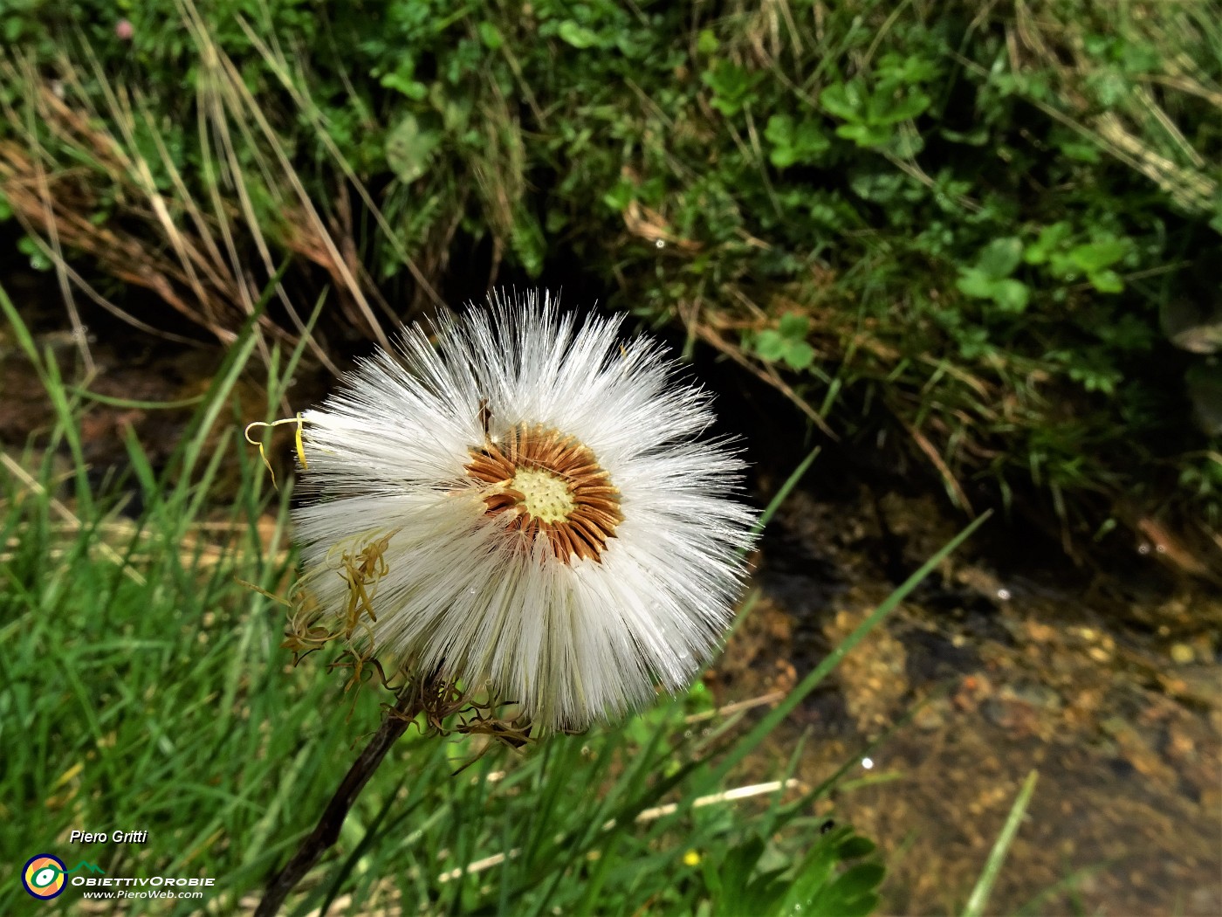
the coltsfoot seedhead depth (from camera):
0.078 metres.
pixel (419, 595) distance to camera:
0.074 metres.
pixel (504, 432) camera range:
0.084 metres.
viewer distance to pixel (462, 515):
0.077 metres.
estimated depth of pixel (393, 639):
0.073 metres.
